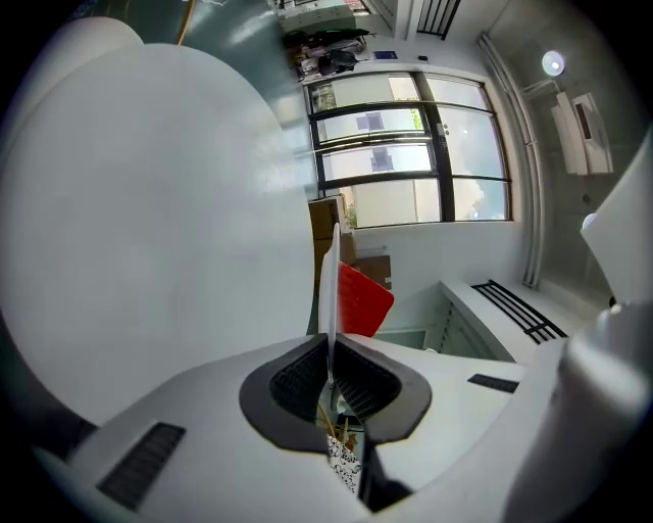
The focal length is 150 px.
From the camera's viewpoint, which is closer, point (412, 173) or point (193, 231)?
point (193, 231)

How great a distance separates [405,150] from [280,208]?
3.341 meters

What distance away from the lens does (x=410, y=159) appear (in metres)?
2.447

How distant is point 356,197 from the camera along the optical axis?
2834mm

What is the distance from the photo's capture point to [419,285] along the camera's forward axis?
107.42 inches

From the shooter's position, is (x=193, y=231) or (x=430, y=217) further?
(x=430, y=217)

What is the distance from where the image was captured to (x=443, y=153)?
220.8 cm

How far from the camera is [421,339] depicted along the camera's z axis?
3.002m

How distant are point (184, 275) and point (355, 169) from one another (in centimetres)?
320.3

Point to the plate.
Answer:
[331,273]

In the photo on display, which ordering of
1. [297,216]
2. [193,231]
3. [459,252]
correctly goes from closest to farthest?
1. [193,231]
2. [297,216]
3. [459,252]

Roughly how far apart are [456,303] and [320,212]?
103.23 inches

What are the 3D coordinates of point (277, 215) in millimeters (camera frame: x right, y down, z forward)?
(-87, -77, 252)

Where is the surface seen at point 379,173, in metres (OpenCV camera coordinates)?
(0.972, -1.643, 2.620)

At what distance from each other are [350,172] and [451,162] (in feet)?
6.743

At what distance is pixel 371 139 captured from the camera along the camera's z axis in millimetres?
2446

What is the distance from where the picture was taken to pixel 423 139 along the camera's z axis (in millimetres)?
2235

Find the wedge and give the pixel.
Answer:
(362,298)

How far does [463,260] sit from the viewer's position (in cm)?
241.9
